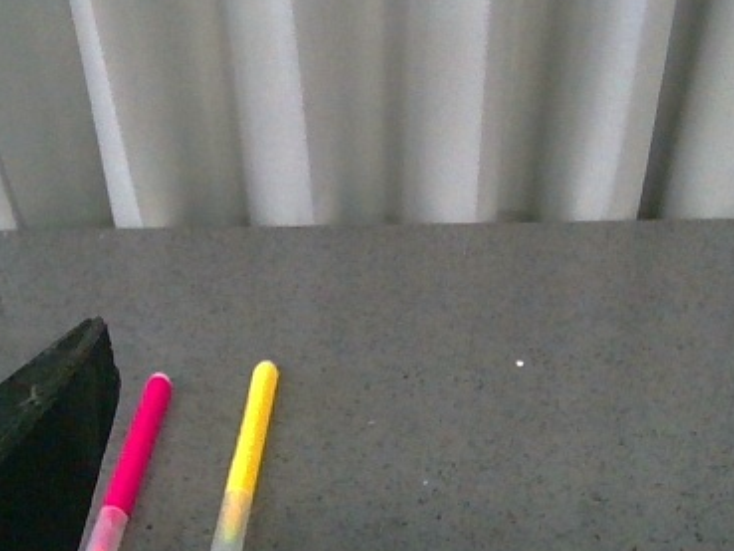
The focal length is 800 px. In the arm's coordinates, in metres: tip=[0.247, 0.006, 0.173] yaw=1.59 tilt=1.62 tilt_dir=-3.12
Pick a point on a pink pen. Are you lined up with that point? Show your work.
Pink pen: at (134, 458)
Where the gripper would land, going straight down: below the image
Error right in the image: about -0.143 m
Error up in the image: about 0.237 m
Image right, in the arm's axes = (cos(yaw), sin(yaw)) = (cos(1.59), sin(1.59)) = (-0.019, 1.000)
Image up, in the arm's axes = (-sin(yaw), cos(yaw)) = (-1.000, -0.019)
Move = error right * image right + error up * image up = -0.143 * (-0.019, 1.000) + 0.237 * (-1.000, -0.019) = (-0.234, -0.148) m
New position = tip + move = (0.247, 0.006) + (-0.234, -0.148) = (0.013, -0.142) m
Distance to move = sqrt((-0.234)^2 + (-0.148)^2) = 0.277 m
Lined up (within 0.02 m)? 0.277 >= 0.02, so no
